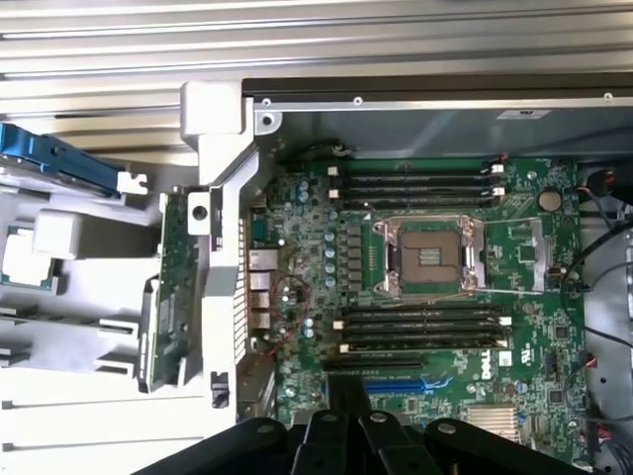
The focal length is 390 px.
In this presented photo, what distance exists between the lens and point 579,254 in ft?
1.16

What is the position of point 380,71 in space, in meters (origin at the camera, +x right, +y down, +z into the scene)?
(0.064, -0.168, 0.383)

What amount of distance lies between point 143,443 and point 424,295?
302 mm

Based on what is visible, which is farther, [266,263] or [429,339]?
[429,339]

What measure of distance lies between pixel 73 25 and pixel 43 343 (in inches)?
12.33

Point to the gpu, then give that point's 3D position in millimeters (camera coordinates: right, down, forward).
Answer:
(160, 298), at (-117, 42, 292)

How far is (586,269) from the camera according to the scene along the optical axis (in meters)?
0.36

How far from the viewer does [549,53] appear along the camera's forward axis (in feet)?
1.26

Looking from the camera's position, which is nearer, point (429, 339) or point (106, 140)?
point (429, 339)

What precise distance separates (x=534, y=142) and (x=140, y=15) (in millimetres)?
387

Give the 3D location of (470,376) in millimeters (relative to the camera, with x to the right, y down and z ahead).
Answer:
(141, 123, 353)

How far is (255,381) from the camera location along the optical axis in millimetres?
282

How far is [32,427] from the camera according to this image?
1.228 feet

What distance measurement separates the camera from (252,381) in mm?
280

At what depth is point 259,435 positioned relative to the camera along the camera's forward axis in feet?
0.31

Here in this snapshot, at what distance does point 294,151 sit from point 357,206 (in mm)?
78

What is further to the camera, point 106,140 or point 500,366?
point 106,140

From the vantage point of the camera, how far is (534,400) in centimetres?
35.2
